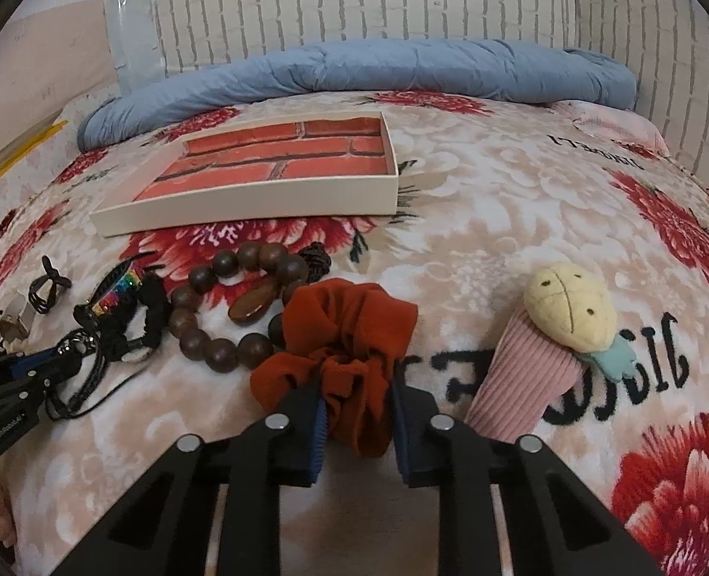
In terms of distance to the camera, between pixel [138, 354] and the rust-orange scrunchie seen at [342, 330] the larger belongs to pixel [138, 354].
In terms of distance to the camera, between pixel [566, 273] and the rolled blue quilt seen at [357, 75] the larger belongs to the rolled blue quilt seen at [357, 75].
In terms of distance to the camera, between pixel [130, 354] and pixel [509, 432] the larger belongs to pixel [130, 354].
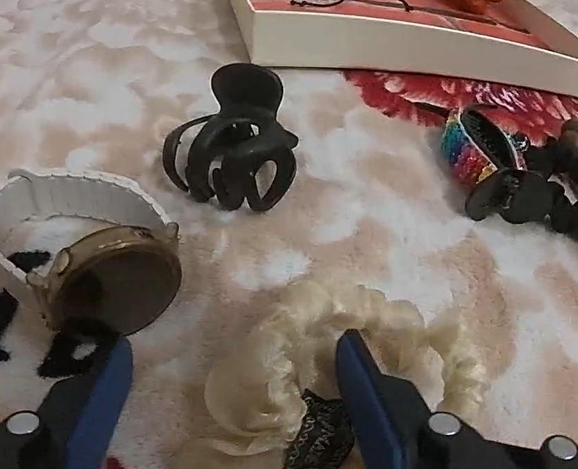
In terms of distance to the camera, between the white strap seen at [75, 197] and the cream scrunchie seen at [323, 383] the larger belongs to the white strap.
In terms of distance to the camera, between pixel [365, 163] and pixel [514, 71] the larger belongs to pixel [514, 71].
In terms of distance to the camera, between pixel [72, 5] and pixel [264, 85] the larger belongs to pixel [72, 5].
